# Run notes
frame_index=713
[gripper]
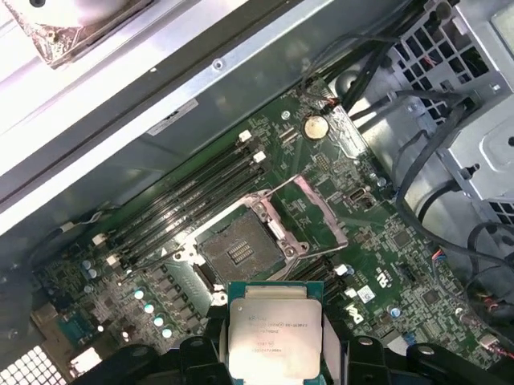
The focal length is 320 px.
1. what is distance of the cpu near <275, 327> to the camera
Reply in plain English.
Relative to the camera, the cpu near <275, 327> sits at a depth of 14.2 centimetres.
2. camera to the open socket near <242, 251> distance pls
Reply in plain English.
The distance between the lens and the open socket near <242, 251> is 27.7 centimetres.
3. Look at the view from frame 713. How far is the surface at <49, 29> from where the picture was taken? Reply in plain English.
Relative to the camera, the surface at <49, 29> sits at a depth of 29.0 centimetres.
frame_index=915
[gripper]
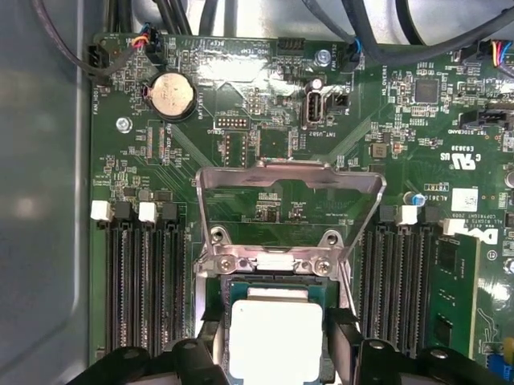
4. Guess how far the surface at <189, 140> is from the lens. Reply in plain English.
Seen from the camera, the surface at <189, 140> lies at a depth of 15.5 centimetres.
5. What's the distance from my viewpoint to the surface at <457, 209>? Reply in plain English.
The picture puts the surface at <457, 209> at a depth of 15.9 centimetres.
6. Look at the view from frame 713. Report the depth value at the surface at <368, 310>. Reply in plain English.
Looking through the camera, the surface at <368, 310> is about 28.3 centimetres away.
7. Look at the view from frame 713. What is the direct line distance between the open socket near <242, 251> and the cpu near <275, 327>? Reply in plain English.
The real-world distance between the open socket near <242, 251> and the cpu near <275, 327> is approximately 13.7 centimetres.
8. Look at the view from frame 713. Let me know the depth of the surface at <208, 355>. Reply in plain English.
The camera is separated from the surface at <208, 355> by 10.1 centimetres.
